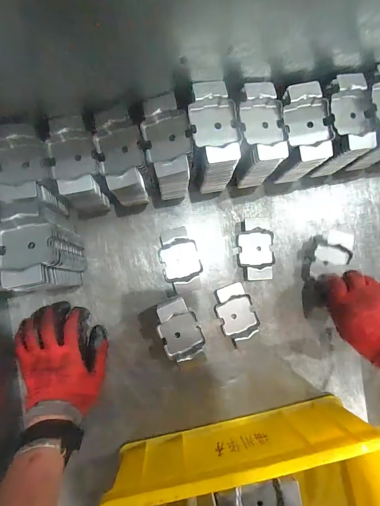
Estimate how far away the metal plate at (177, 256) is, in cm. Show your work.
Endpoints: (171, 228), (189, 290)
Real size: about 9.3 cm
Apparent size = sqrt((189 - 171)^2 + (290 - 228)^2) = 65 px
Focal length: about 310 px
Depth = focal length * real size / apparent size = 310 * 9.3 / 65 = 44.4 cm
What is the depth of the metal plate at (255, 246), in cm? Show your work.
Endpoints: (253, 218), (257, 281)
Real size: about 9.4 cm
Apparent size = sqrt((257 - 253)^2 + (281 - 218)^2) = 63 px
Depth = focal length * real size / apparent size = 310 * 9.4 / 63 = 46.3 cm
